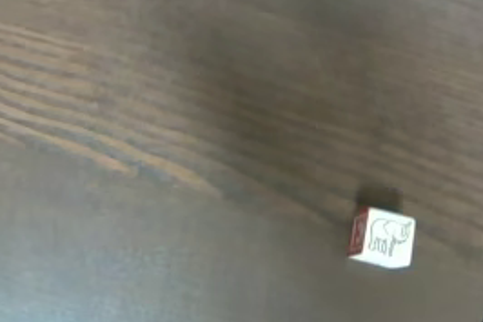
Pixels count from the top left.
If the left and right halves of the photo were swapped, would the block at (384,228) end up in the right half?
no

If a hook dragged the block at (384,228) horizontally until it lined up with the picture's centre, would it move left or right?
left

